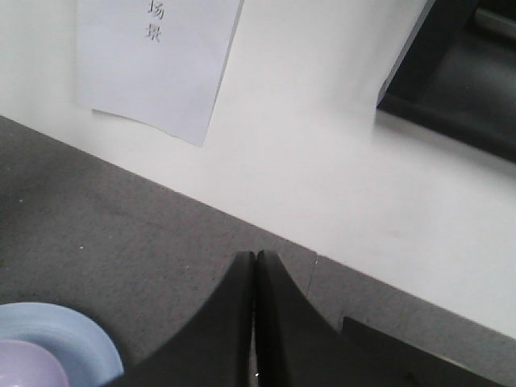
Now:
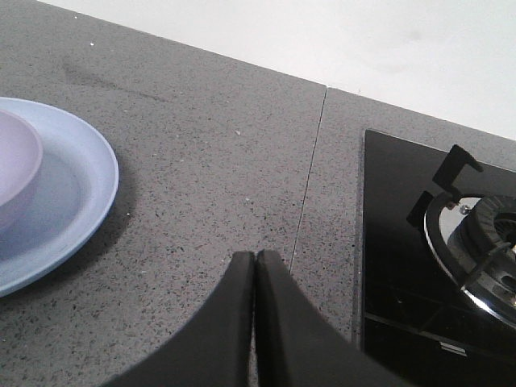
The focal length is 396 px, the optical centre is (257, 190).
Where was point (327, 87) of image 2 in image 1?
[318, 254]
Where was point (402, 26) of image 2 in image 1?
[384, 224]
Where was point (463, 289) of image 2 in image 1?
out of view
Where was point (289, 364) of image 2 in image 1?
on the gripper
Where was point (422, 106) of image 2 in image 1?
[400, 284]
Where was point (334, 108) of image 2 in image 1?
[320, 284]
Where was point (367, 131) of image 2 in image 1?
[345, 317]
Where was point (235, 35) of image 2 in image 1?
[242, 203]
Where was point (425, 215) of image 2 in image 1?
out of view
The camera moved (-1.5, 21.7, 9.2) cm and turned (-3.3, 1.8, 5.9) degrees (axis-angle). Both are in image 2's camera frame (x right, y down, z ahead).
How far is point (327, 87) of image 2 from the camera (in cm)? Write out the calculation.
Same point in image 1: (318, 254)
Lens distortion: small
Corrected for the turn = (318, 254) rotated by (3.3, -1.8, -5.9) degrees = (310, 225)
Disparity in y = 225 - 87 = 138 px
Pixels from centre = 225 - 190 = 35 px
Depth = (focal length * move down - pixels from centre * move ahead) / disparity = (396 * 21.7 - 35 * 9.2) / 138 = (8593.2 - 322) / 138 = 8271.2 / 138 = 59.9 cm
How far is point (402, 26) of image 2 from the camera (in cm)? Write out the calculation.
Same point in image 1: (384, 224)
Lens distortion: small
Corrected for the turn = (384, 224) rotated by (3.3, -1.8, -5.9) degrees = (372, 189)
Disparity in y = 189 - 26 = 163 px
Pixels from centre = 189 - 190 = -1 px
Depth = (focal length * move down - pixels from centre * move ahead) / disparity = (396 * 21.7 - (-1) * 9.2) / 163 = (8593.2 - (-9.2)) / 163 = 8602.4 / 163 = 52.8 cm
